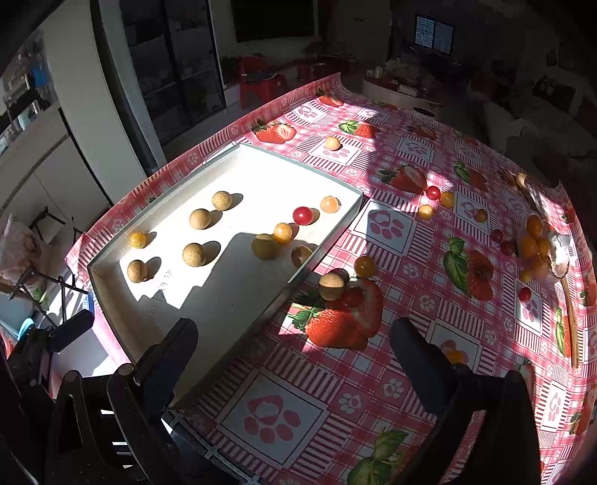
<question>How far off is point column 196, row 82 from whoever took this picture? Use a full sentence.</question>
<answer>Point column 196, row 82 has a depth from the camera of 139.1cm.</answer>
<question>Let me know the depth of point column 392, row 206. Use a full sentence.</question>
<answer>Relative to the camera, point column 392, row 206 sits at a depth of 27.7cm.</answer>
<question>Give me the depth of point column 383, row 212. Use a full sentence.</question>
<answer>The distance from the camera to point column 383, row 212 comes out to 27.1cm.</answer>
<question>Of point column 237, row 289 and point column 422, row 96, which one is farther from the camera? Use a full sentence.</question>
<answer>In this photo, of point column 422, row 96 and point column 237, row 289, the more distant one is point column 422, row 96.</answer>
